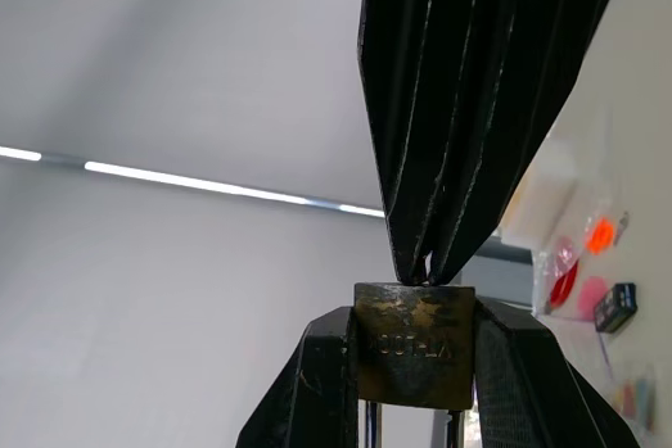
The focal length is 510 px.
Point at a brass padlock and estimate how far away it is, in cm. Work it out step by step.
Position in the image: (415, 353)
Edge pixels: (412, 406), (415, 287)
Apparent size = √((415 − 412)² + (406 − 287)²) = 119 px
Physical size ≈ 2.4 cm
Depth = focal length × physical size ÷ apparent size = 510 × 2.4 ÷ 119 = 10.3 cm
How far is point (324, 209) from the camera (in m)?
0.988
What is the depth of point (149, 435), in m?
0.801
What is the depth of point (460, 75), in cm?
7.7
